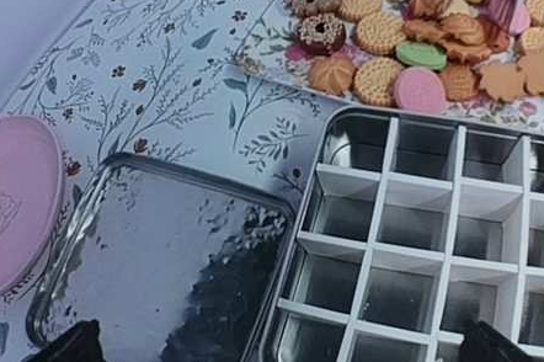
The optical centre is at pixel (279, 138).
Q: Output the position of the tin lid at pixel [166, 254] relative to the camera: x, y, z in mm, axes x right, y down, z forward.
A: [-85, 88, 302]
